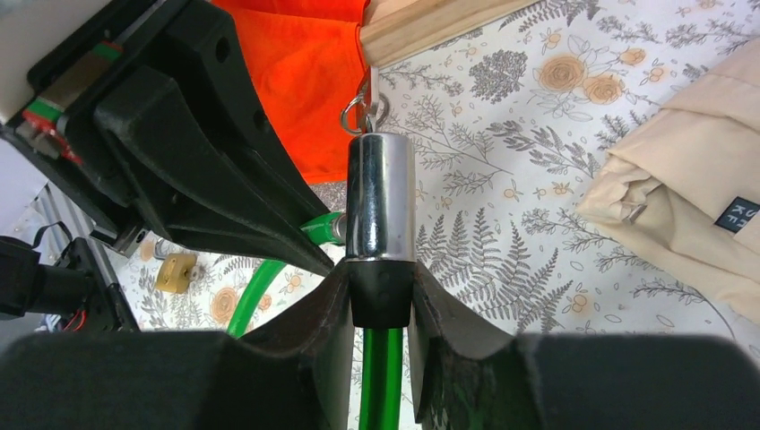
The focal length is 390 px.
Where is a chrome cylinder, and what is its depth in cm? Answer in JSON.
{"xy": [381, 151], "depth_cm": 11.8}
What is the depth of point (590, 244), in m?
0.305
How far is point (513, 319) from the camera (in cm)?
31.1
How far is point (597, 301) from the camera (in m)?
0.291
